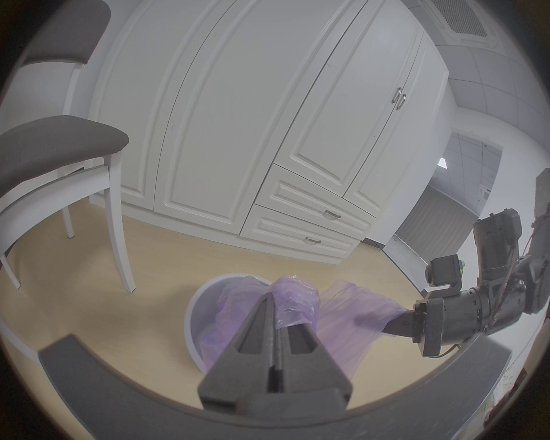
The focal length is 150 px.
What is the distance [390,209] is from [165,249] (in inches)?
92.50

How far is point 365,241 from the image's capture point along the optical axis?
6.284ft

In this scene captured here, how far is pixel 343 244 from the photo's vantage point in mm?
912

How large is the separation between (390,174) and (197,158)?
968 mm

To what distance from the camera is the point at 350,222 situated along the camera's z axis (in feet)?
2.666

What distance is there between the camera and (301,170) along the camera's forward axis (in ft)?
1.913

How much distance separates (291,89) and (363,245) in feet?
6.511

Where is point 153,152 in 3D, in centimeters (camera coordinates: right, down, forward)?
(-43.7, -24.6, 41.0)

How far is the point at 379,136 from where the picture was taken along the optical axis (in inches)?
21.97

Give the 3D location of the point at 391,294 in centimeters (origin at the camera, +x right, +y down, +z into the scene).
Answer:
(106.4, 66.7, 104.1)

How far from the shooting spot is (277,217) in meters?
0.686

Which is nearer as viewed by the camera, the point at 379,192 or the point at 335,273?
the point at 379,192

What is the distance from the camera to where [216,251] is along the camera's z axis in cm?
64.7

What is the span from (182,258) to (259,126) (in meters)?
0.577

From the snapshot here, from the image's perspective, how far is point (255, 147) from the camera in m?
0.499

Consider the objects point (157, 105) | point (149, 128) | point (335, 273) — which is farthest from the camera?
point (335, 273)

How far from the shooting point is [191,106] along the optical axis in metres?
0.369

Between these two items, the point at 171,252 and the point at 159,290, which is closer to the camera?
the point at 159,290

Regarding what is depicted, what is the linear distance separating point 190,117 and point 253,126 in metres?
0.216

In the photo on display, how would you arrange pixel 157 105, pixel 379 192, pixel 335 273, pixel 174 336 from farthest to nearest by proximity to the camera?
pixel 335 273 → pixel 379 192 → pixel 157 105 → pixel 174 336

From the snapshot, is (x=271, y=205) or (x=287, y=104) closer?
(x=287, y=104)

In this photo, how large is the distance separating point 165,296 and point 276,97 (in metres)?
0.747

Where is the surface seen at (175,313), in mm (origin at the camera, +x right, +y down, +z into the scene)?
(-300, 280, 349)
